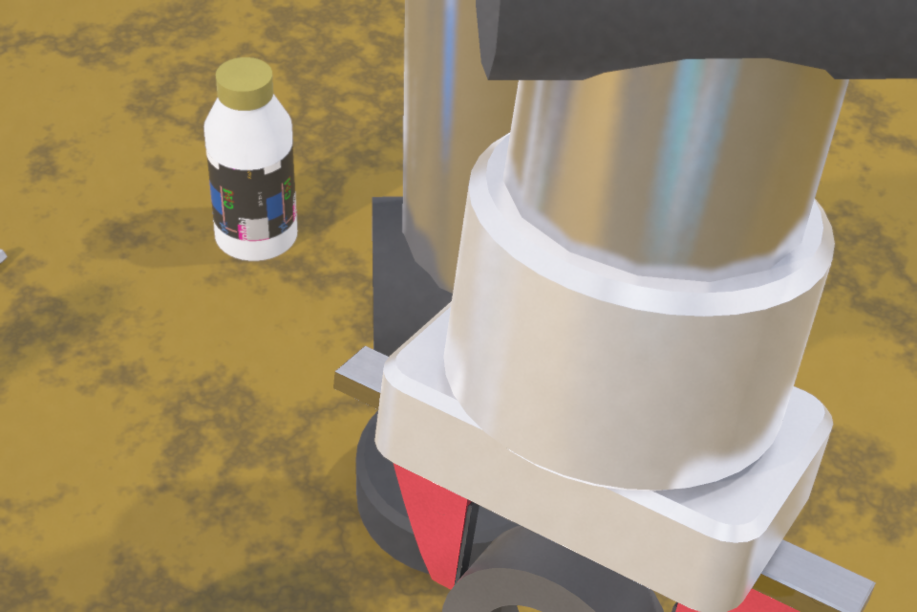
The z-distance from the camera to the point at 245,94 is 85.5 centimetres.
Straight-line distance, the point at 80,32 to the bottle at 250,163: 26.4 centimetres.
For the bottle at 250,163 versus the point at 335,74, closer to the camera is the bottle at 250,163.
